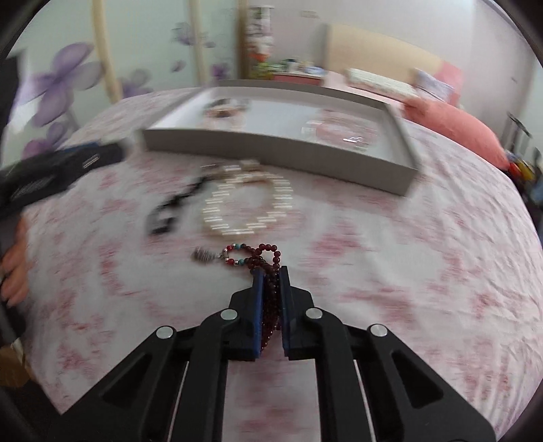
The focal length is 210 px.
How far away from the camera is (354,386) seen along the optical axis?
0.038 m

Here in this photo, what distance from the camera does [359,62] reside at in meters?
1.456

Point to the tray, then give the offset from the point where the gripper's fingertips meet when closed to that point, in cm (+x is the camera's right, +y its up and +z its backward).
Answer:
(278,150), offset (0.6, 10.1, -5.6)

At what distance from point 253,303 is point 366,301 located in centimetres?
8.2

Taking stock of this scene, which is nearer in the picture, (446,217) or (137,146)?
(446,217)

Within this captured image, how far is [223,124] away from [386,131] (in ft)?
0.792

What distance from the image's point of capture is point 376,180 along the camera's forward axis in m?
0.177

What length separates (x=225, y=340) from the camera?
2.40 inches

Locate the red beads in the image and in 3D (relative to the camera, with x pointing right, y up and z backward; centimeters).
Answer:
(268, 262), at (-0.2, -2.8, -13.8)

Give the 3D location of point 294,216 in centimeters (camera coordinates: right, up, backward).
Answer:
(1.8, 0.3, -16.4)

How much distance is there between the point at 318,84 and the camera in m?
1.563

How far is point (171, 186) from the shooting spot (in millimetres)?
187

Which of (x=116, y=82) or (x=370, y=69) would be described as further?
(x=370, y=69)

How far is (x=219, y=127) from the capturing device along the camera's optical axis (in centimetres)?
25.8

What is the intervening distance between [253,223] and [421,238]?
147 mm

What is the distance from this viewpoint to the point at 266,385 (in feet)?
0.295

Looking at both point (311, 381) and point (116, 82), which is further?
point (116, 82)

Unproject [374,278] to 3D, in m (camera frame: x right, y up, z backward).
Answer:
(0.072, -0.040, -0.130)

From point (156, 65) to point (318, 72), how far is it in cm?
140.7

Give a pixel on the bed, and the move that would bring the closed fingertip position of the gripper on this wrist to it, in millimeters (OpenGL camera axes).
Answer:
[424, 272], offset (120, -4, 0)
